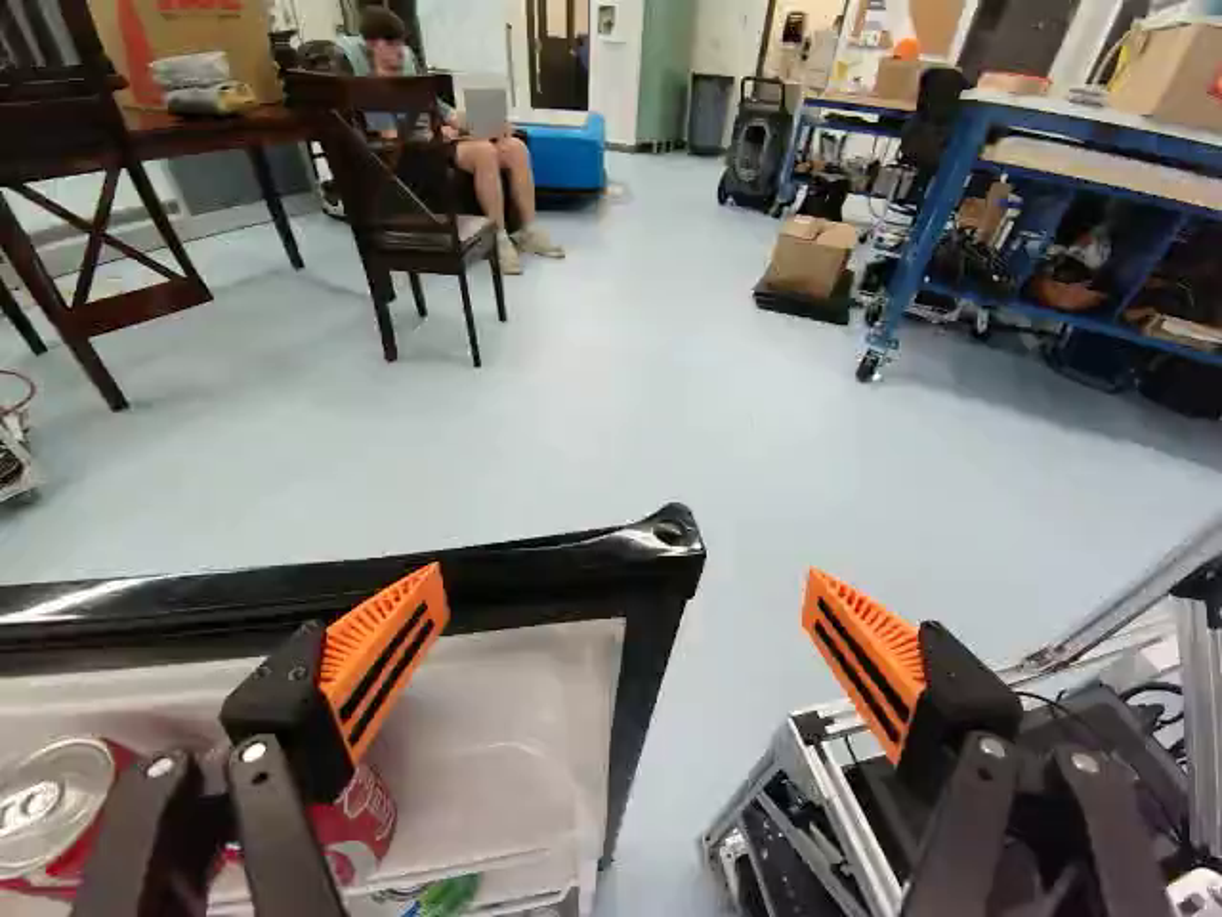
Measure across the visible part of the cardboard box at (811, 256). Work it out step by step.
Actual size ≈ 36.5 cm
Opposite edges: (775, 244), (842, 267)
Size in the image = √((842 - 775)² + (267 - 244)²) = 71 px
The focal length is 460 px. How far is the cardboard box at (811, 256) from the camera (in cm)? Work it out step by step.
Depth = focal length × actual size / size in the image = 460 × 36.5 / 71 = 236.5 cm
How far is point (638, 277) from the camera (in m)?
2.656
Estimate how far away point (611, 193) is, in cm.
422.1
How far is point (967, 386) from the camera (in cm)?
197.2
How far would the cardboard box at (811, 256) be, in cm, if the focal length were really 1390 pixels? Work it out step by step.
Depth = focal length × actual size / size in the image = 1390 × 36.5 / 71 = 714.6 cm
